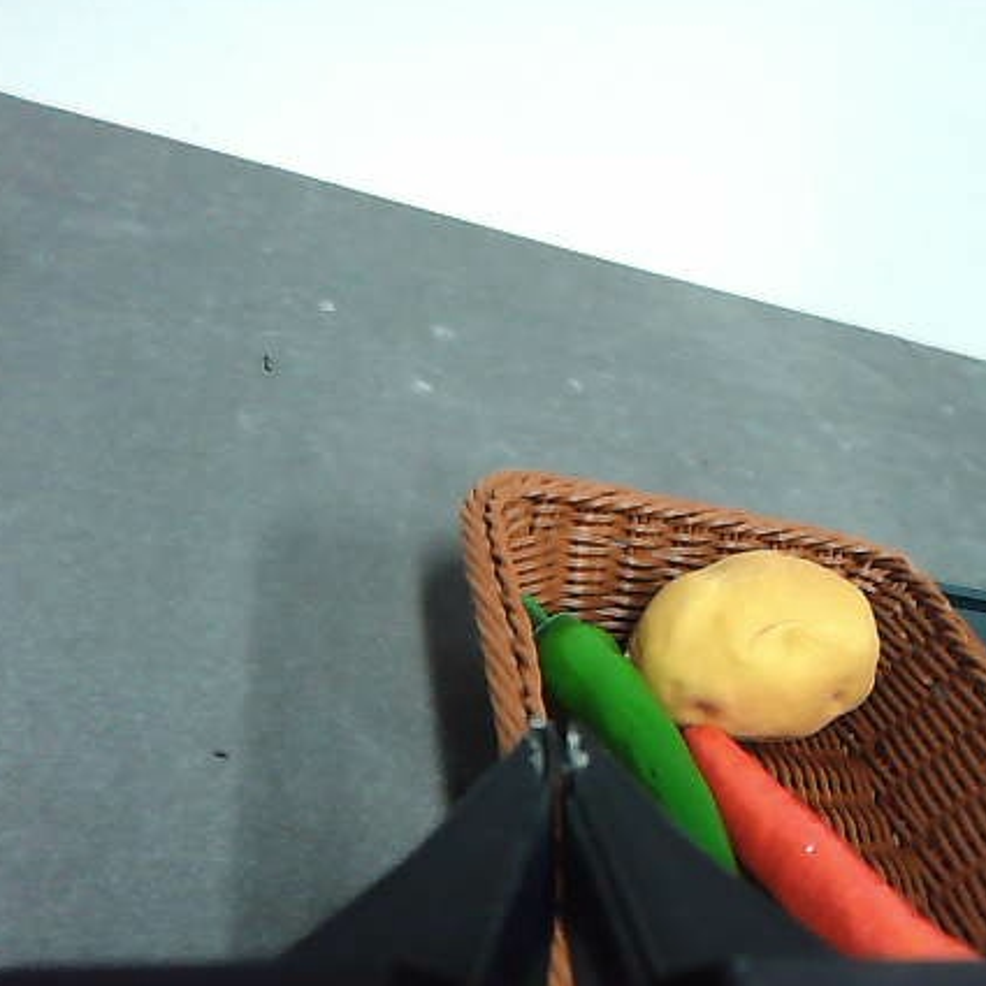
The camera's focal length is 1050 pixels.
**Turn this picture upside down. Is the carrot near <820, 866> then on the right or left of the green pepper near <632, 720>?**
left

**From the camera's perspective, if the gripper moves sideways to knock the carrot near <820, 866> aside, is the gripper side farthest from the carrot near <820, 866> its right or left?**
left

